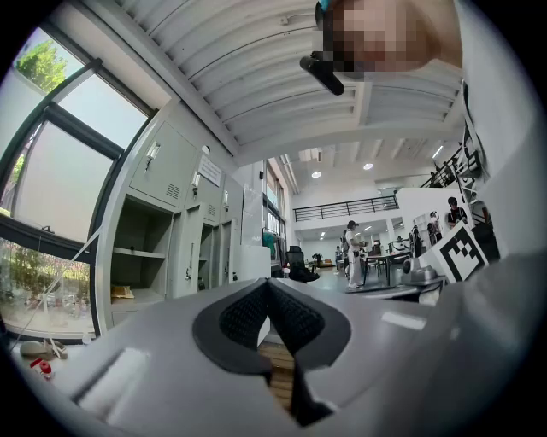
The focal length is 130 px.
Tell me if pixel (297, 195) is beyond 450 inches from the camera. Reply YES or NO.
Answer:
NO
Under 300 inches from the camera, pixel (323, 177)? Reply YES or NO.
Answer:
YES
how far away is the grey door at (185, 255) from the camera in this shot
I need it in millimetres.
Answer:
410 millimetres
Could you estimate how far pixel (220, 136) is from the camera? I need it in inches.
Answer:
60.1 inches
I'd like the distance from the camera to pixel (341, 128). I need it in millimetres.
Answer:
1381 millimetres
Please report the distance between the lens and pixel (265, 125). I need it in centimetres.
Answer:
161.8 centimetres
